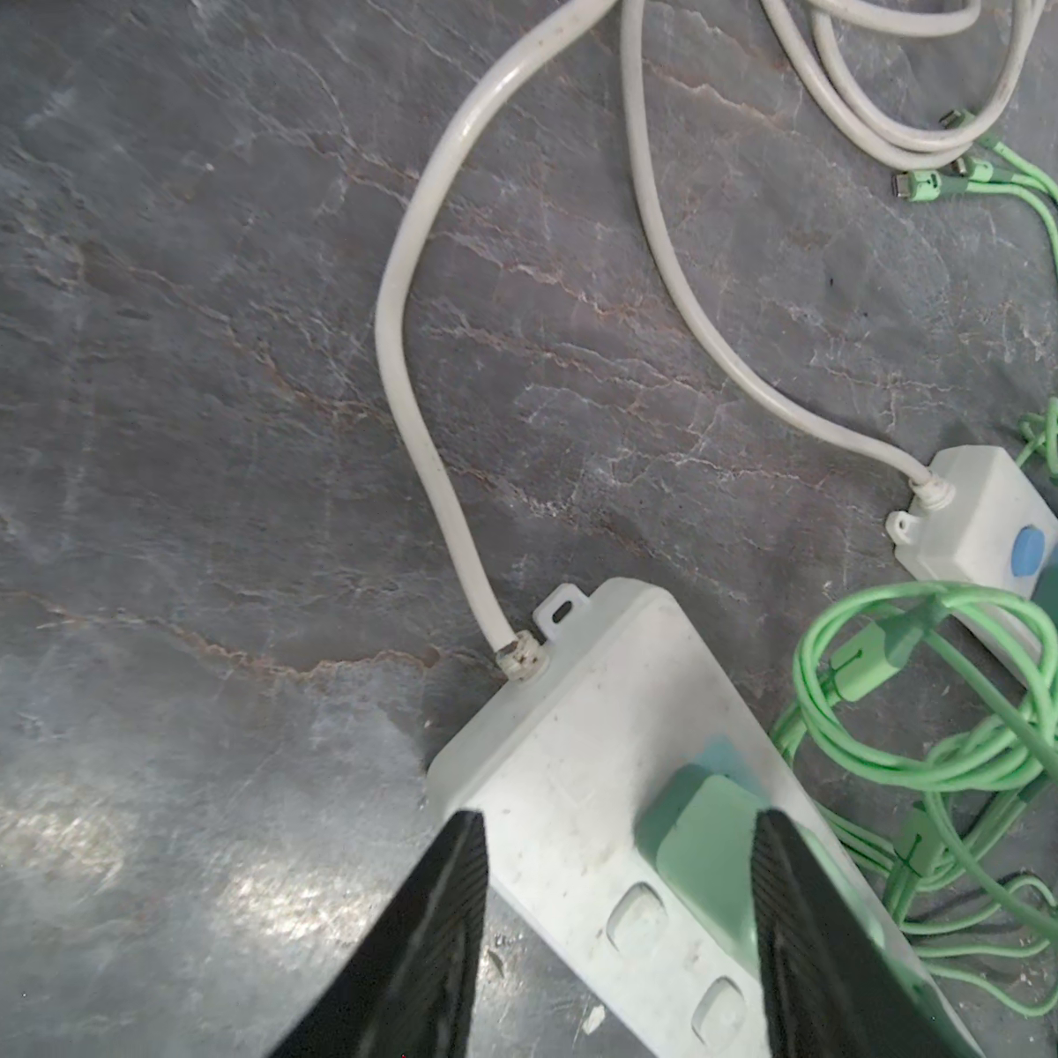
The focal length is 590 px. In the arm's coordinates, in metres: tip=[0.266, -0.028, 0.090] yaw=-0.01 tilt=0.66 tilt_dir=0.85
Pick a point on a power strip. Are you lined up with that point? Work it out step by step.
Power strip: pixel (577, 743)
Spot straight below the gripper: (505, 742)
Offset right in the image ≈ 0.017 m
Offset up in the image ≈ -0.003 m
Image right, in the arm's axes = (cos(yaw), sin(yaw)) = (cos(-0.01), sin(-0.01)) = (1.000, -0.010)
Image up, in the arm's axes = (-sin(yaw), cos(yaw)) = (0.010, 1.000)
Move = offset right × image right + offset up × image up = 0.017 × (1.000, -0.010) + (-0.003) × (0.010, 1.000) = (0.017, -0.003) m
Target = tip + move = (0.266, -0.028) + (0.017, -0.003) = (0.283, -0.031) m
Distance to move = √(0.017² + (-0.003)²) = 0.017 m
Lined up (within 0.02 m)? 0.017 < 0.02, so yes
